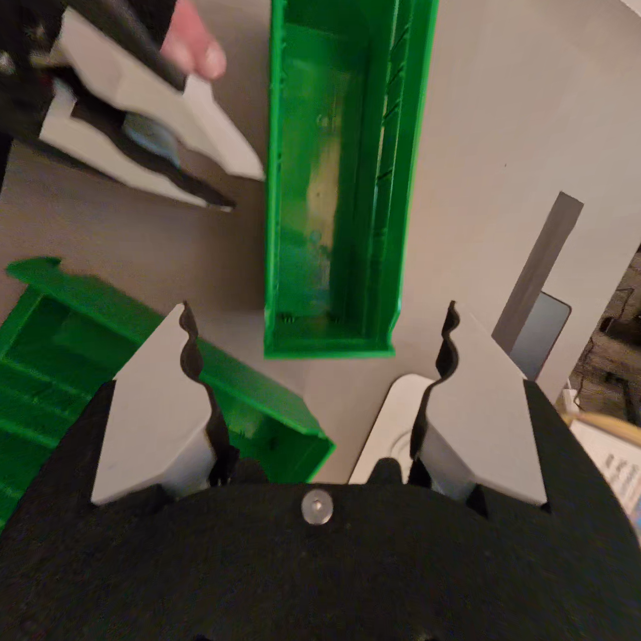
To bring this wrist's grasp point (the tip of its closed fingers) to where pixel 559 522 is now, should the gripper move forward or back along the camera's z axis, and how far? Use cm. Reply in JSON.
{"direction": "back", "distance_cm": 10.1}

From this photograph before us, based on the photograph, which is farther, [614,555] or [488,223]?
[488,223]

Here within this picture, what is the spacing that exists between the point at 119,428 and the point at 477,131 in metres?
0.438

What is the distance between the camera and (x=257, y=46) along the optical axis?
0.261 m

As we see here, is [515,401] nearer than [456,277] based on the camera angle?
Yes

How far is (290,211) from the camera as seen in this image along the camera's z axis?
282 mm

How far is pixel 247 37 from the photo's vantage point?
257 millimetres

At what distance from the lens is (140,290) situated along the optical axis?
283 mm

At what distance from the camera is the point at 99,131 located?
139 mm

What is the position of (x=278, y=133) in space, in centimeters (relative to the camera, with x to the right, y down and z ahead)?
(-2.9, -12.6, 18.2)

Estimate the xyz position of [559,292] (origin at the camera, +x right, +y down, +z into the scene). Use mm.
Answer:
(361, -42, 407)

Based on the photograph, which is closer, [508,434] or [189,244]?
[508,434]

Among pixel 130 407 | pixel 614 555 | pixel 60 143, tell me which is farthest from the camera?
pixel 60 143

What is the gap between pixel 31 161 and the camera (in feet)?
0.794

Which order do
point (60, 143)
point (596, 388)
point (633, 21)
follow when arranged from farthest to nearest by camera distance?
point (596, 388) → point (633, 21) → point (60, 143)

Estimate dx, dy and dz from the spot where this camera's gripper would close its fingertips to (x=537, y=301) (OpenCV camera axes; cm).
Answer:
(32.3, -1.4, 24.9)

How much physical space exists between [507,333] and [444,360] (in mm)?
381

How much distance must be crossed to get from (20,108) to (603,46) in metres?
0.599

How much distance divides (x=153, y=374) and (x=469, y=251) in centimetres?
38.8

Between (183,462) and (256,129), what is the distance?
12.39 inches

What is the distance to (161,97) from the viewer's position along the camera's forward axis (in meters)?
0.125

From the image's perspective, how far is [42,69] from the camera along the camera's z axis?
12.3 centimetres

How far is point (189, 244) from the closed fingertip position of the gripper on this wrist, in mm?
203

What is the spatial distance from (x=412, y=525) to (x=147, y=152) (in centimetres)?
21.6

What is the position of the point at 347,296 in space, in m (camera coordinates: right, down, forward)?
(0.030, -0.027, 0.303)

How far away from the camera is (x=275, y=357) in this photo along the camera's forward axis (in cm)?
19.7

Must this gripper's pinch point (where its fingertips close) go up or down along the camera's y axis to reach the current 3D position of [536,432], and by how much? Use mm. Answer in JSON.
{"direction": "down", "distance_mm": 43}
